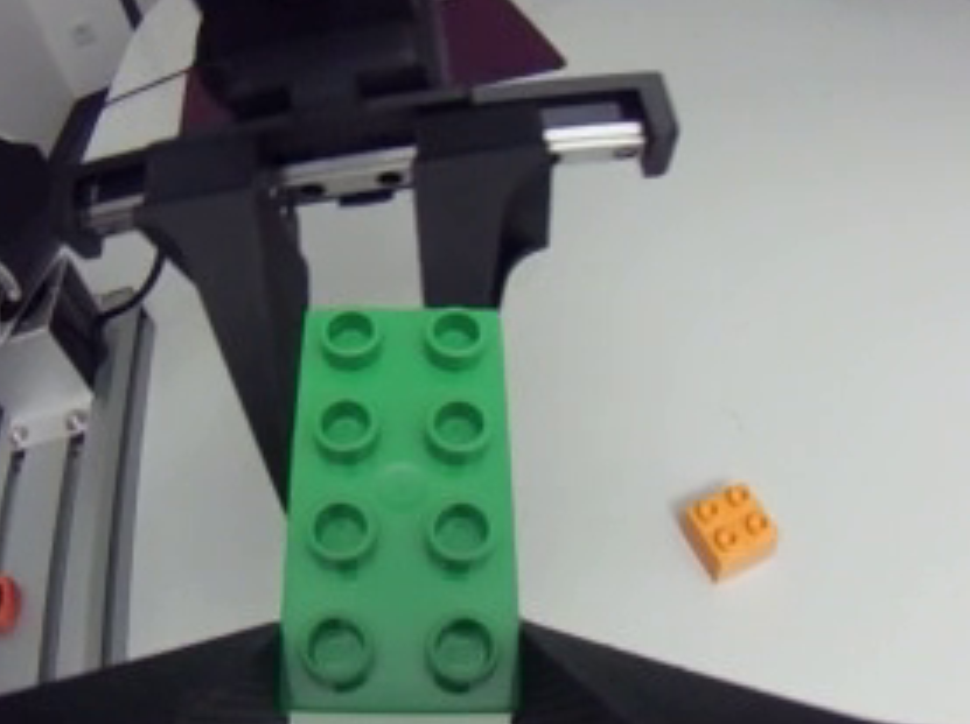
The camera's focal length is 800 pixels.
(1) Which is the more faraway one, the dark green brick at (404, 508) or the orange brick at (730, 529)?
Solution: The orange brick
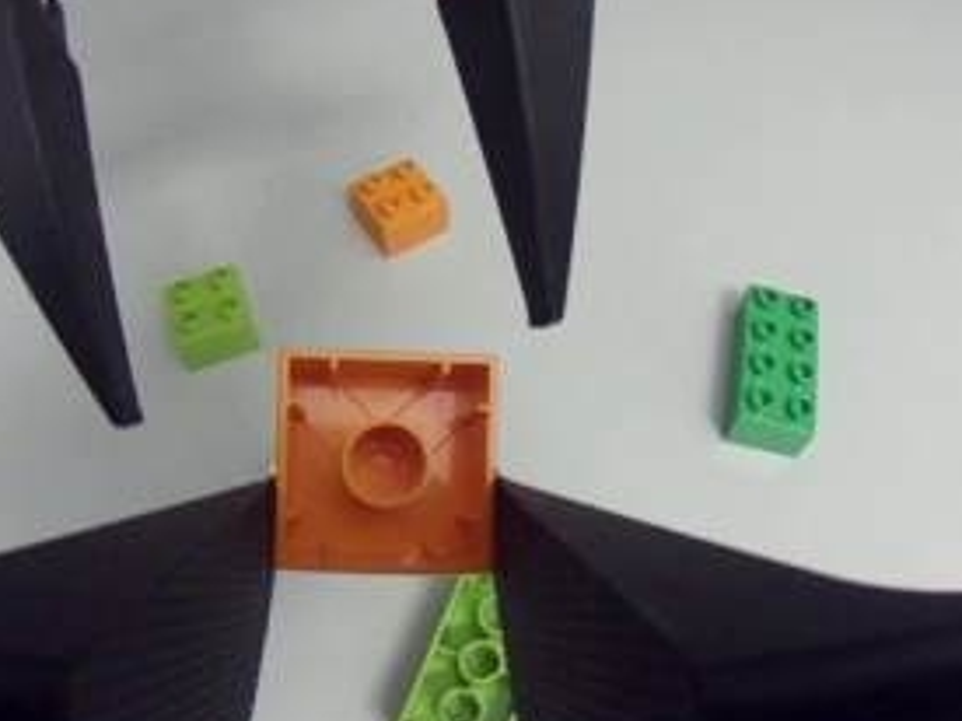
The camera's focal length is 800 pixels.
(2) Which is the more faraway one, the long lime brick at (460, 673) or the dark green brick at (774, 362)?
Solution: The dark green brick
